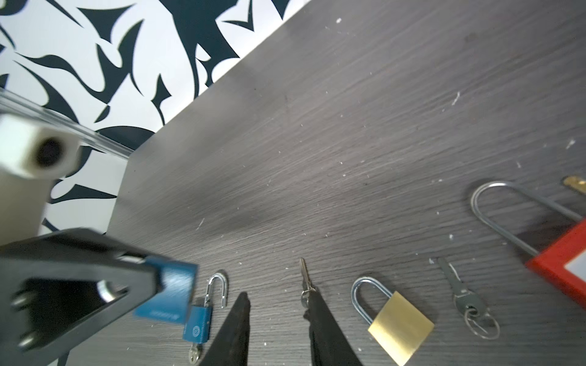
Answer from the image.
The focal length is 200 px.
How far forward is the blue padlock @ column 196, row 329, measured from the fingertips along where the gripper points? Answer in millimetres. 83
Suppose you drive the end effector forward by 20 millimeters. Would you still come up short of the shackle @ column 365, row 280? Reply YES or NO. YES
Quick one: is the blue padlock @ column 196, row 329 leftward of the tool tip? Reply YES or NO. YES
Align with the shackle @ column 365, row 280: left or right? right
